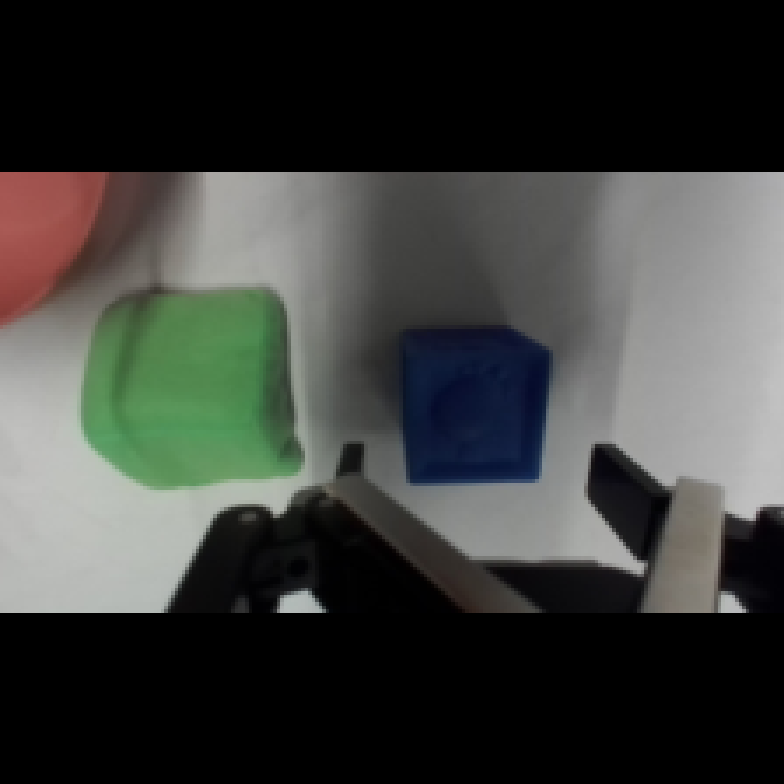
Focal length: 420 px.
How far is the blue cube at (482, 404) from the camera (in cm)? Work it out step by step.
Real size: about 5.2 cm
Opposite edges: (404, 404), (544, 404)
Size in pixels = 544 - 404 = 140 px
Depth = focal length * real size / size in pixels = 420 * 5.2 / 140 = 15.6 cm
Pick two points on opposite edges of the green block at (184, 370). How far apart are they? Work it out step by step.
Real size: about 9.0 cm
Opposite edges: (176, 293), (197, 484)
Size in pixels = sqrt((197 - 176)^2 + (484 - 293)^2) = 192 px
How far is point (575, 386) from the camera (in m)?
0.215
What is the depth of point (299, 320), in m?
0.202
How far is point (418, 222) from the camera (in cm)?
19.1
